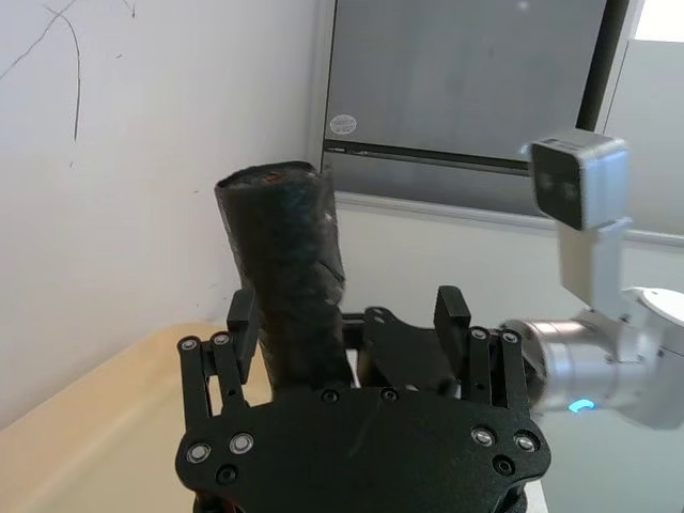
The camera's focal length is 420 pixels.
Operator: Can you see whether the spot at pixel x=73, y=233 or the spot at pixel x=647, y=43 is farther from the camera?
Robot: The spot at pixel x=647, y=43
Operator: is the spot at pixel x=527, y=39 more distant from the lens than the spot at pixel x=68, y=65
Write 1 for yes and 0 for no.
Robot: 1
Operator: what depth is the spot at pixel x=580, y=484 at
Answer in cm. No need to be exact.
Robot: Approximately 91 centimeters
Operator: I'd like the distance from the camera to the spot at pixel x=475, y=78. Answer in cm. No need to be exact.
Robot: Approximately 106 centimeters
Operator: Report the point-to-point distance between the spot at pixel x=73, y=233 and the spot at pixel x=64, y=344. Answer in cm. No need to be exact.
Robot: Approximately 12 centimeters
